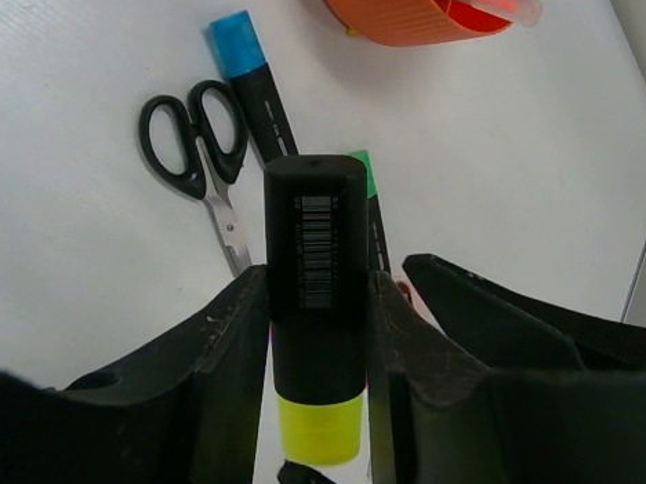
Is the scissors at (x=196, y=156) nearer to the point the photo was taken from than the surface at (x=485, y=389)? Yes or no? No.
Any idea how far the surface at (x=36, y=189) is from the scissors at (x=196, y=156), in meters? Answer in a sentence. Going straight from the surface at (x=36, y=189) to the scissors at (x=196, y=156) covers 0.083 m.
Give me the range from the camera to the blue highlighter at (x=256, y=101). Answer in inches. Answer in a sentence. The distance from the camera to the blue highlighter at (x=256, y=101) is 12.5 in.
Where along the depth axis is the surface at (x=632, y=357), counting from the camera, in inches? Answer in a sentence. From the lens, the surface at (x=632, y=357) is about 7.4 in away.
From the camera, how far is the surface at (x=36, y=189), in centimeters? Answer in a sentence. The estimated depth of the surface at (x=36, y=189) from the camera is 26.1 cm.
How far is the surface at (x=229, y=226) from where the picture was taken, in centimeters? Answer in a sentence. The range from the camera to the surface at (x=229, y=226) is 33.1 cm.
